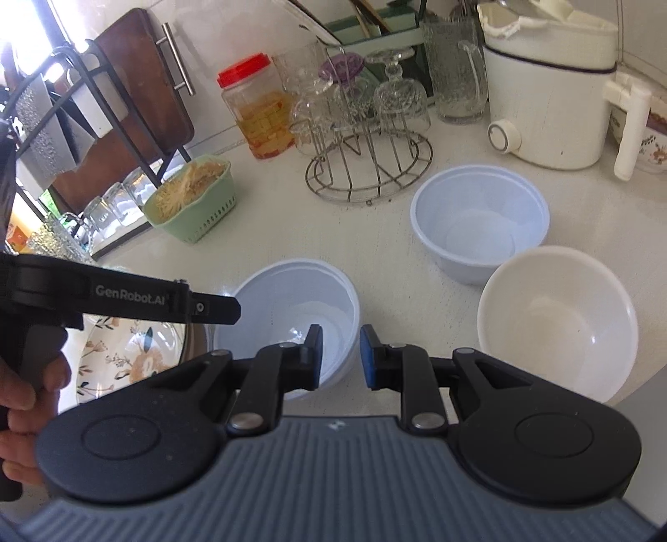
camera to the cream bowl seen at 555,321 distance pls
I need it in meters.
About 0.193 m.
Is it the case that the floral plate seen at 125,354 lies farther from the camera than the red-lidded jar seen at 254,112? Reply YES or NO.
NO
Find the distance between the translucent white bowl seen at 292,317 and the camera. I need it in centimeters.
Close to 23.6 cm.
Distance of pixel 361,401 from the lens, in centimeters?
It's about 20.7 cm away.
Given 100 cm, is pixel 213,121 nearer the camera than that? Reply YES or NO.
YES
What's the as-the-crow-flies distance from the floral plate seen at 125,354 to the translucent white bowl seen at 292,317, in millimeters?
roughly 207 mm
